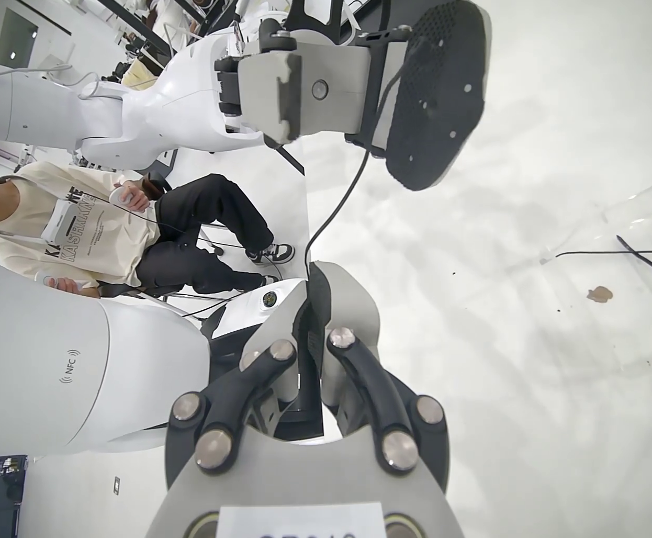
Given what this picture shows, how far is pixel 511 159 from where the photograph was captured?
22.3cm

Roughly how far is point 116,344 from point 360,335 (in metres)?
0.381

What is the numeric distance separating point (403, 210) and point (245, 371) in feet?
0.806

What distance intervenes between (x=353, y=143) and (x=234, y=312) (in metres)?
0.704

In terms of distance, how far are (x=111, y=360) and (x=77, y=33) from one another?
14.791ft

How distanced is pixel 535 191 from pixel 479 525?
256mm

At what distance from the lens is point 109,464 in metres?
1.463

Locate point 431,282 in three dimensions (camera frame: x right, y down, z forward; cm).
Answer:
(9.7, 1.4, 23.6)

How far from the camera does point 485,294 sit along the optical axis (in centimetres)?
20.8

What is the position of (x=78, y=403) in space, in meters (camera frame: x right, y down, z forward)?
(-0.290, 0.158, 0.267)

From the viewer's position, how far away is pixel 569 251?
0.597 ft

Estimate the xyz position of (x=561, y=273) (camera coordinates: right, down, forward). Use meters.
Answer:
(0.174, 0.004, 0.182)

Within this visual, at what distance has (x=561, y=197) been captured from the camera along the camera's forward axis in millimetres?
193

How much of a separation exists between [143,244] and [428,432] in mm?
1050

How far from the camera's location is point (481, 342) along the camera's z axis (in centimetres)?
20.1

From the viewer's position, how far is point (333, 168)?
358 mm

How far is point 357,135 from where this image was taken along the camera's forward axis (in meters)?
0.135

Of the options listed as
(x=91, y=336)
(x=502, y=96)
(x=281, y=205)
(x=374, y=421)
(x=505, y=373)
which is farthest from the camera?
(x=281, y=205)

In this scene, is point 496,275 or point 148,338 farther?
point 148,338

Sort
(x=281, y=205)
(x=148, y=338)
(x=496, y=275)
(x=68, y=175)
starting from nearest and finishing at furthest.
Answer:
(x=496, y=275) → (x=148, y=338) → (x=68, y=175) → (x=281, y=205)

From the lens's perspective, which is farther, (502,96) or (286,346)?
(502,96)

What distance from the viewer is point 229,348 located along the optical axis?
0.682 m

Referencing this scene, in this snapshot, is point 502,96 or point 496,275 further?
point 502,96
